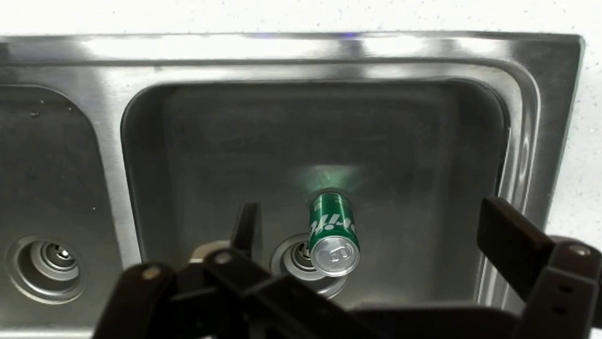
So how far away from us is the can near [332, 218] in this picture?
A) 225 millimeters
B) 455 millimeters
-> B) 455 millimeters
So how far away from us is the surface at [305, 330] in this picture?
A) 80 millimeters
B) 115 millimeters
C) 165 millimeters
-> A) 80 millimeters
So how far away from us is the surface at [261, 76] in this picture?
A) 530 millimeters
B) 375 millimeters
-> B) 375 millimeters
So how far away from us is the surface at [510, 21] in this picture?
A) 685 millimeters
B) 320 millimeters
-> B) 320 millimeters
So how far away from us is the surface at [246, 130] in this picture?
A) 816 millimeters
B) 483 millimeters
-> B) 483 millimeters
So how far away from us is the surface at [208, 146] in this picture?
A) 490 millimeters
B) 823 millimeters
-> A) 490 millimeters
